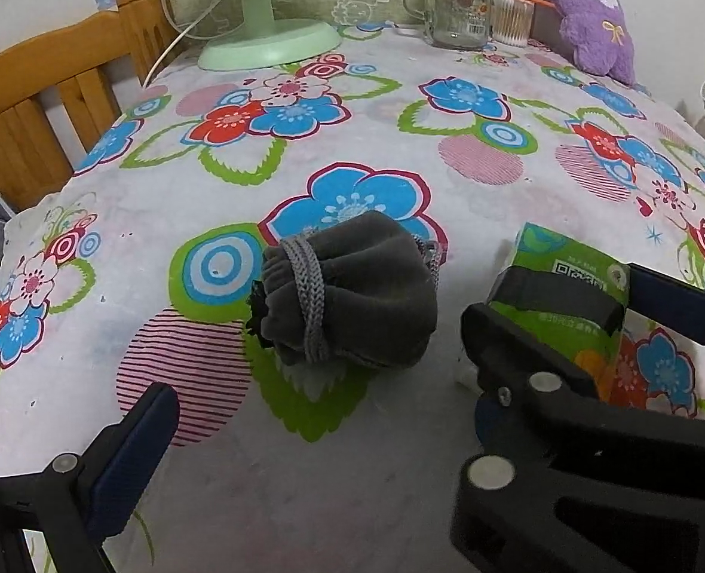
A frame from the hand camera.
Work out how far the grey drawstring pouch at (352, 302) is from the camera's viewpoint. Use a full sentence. In this image, the depth of the grey drawstring pouch at (352, 302) is roughly 10.3 cm.
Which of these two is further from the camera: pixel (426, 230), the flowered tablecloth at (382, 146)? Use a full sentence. Of the two, pixel (426, 230) and the flowered tablecloth at (382, 146), the farther is the flowered tablecloth at (382, 146).
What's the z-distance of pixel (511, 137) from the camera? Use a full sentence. Along the camera's viewing axis, pixel (511, 137) is 22.5 cm out.
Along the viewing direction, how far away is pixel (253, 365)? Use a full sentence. From the lens, pixel (253, 365) is about 12.8 cm away.
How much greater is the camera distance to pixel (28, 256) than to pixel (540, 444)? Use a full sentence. Relative to the camera, pixel (28, 256) is deeper than pixel (540, 444) by 11.0 cm.
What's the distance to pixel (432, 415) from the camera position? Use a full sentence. Pixel (432, 415) is at a depth of 11.6 cm.
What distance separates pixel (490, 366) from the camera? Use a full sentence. The range from the camera to pixel (490, 366) is 8.2 cm.
